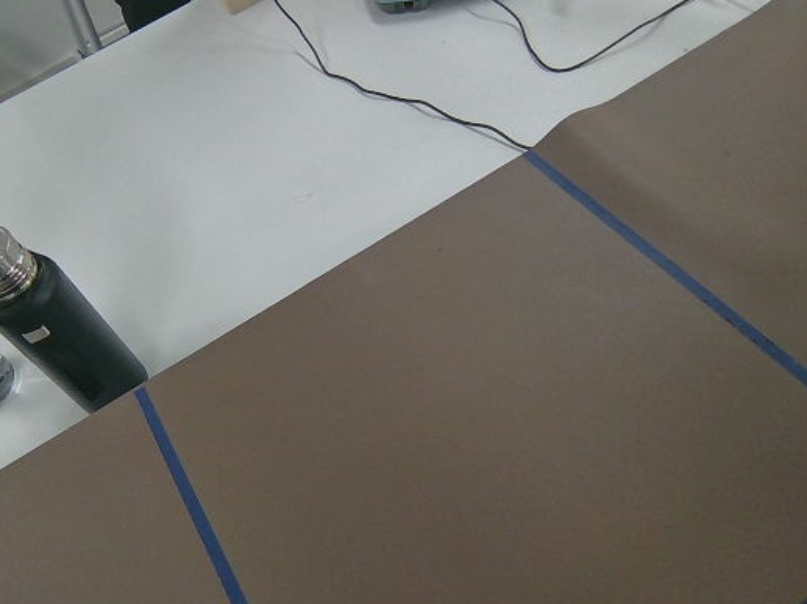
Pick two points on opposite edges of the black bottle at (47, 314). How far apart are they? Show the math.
Physical span ≈ 6.6 cm
Endpoints: (14, 344), (76, 290)
Span in the image = √((76 - 14)² + (344 - 290)²) = 82 px
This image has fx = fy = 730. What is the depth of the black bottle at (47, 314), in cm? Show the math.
Distance from the camera = focal length × physical span / span in the image = 730 × 6.6 / 82 = 58.8 cm
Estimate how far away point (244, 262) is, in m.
0.801
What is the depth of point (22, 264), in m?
0.562
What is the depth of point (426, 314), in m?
0.586
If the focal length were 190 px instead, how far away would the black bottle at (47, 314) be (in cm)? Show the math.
Distance from the camera = focal length × physical span / span in the image = 190 × 6.6 / 82 = 15.3 cm
